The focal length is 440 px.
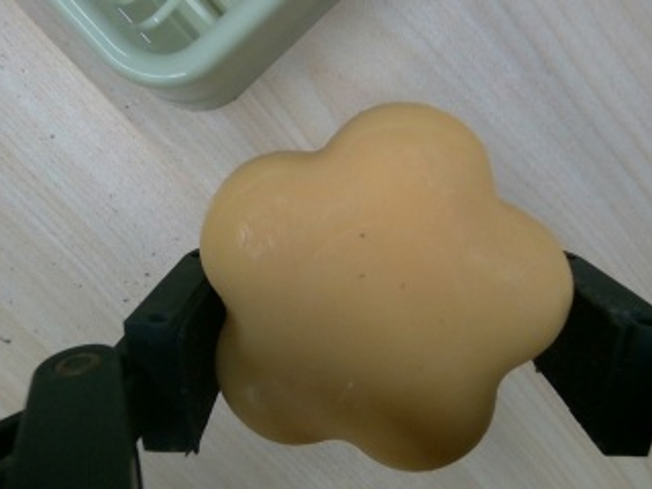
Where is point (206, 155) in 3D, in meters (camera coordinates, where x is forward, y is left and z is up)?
(0.147, 0.039, 0.029)

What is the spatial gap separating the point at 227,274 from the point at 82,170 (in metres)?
0.103

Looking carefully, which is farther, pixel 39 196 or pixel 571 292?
pixel 39 196

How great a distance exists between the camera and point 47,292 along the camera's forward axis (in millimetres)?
155

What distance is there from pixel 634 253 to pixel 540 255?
111 millimetres

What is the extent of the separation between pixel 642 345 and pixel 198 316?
0.228 feet

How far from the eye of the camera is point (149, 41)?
4.91 inches

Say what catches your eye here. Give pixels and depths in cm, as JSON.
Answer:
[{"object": "dish", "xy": [192, 51], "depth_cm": 11.4}, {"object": "orange flower-shaped soap", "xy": [386, 284], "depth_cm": 6.8}]

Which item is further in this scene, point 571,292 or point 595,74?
point 595,74

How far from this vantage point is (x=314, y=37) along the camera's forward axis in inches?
5.55

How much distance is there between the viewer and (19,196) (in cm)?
15.0

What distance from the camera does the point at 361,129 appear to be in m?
0.071

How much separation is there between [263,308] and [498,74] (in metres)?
0.117

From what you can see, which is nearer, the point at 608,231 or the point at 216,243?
the point at 216,243

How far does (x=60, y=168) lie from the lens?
148 millimetres

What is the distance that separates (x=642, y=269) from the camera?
15.4cm

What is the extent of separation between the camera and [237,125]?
5.73 inches

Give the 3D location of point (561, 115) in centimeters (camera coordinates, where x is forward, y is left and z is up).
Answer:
(14.5, -7.8, 4.3)
